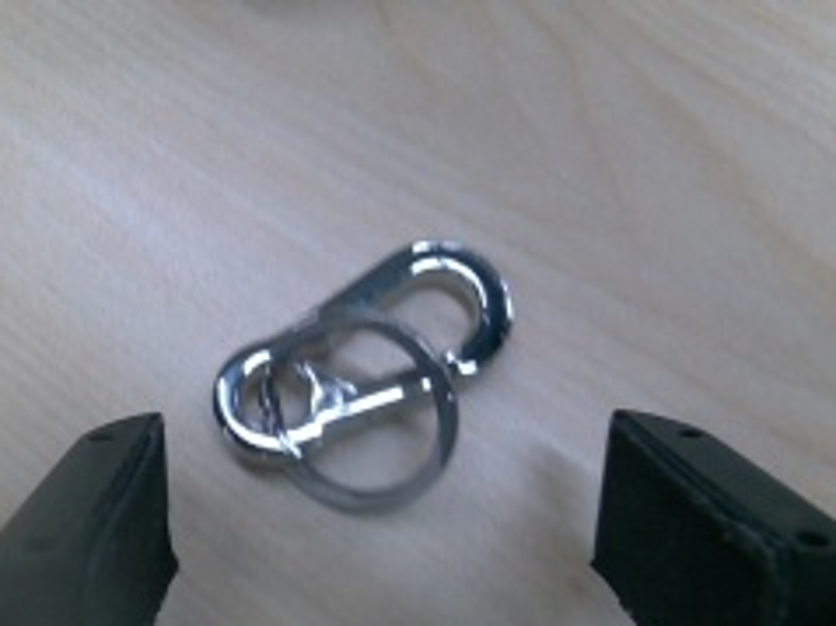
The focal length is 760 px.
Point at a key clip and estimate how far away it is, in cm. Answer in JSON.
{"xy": [348, 403], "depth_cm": 12.1}
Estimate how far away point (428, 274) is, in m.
0.12
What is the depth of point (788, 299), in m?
0.12
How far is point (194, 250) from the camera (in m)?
0.13
